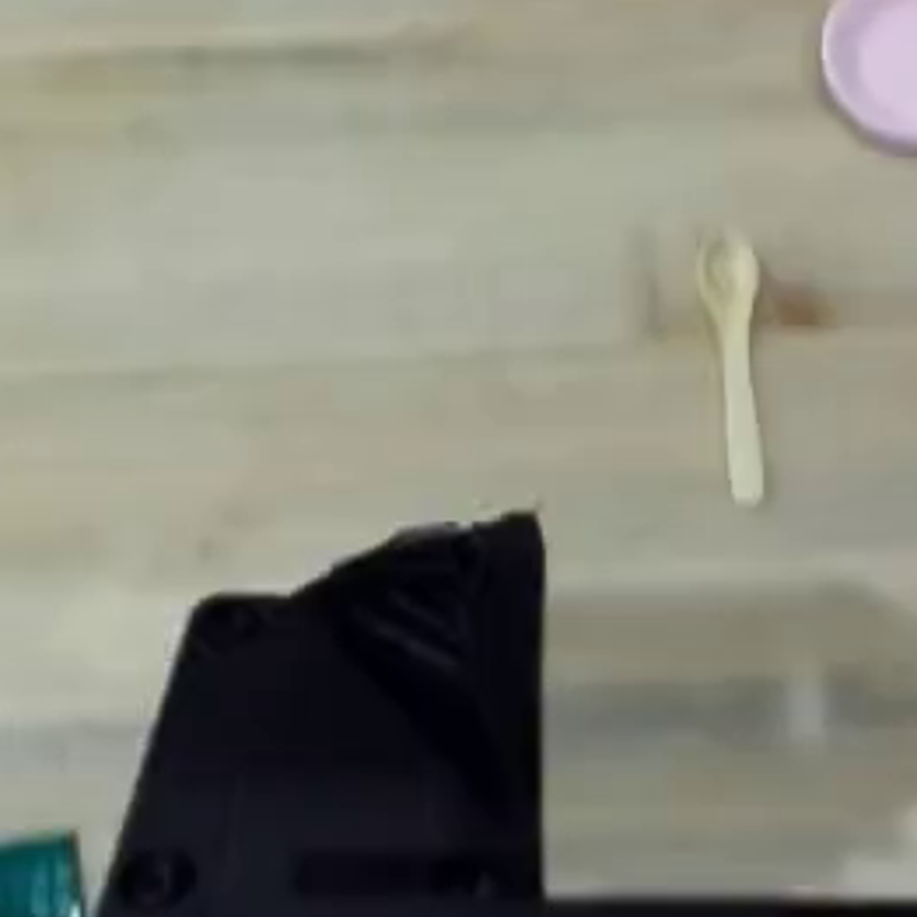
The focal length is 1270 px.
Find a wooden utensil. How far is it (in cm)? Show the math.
Location: (722, 257)
Edges: (726, 232), (735, 502)
Size in the image = √((735 - 726)² + (502 - 232)²) = 270 px
Actual size ≈ 10.9 cm
Depth = focal length · actual size / size in the image = 1270 · 10.9 / 270 = 51.3 cm
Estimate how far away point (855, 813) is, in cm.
48.1
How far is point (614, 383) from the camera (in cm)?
50.5
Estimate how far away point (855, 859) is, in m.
0.479
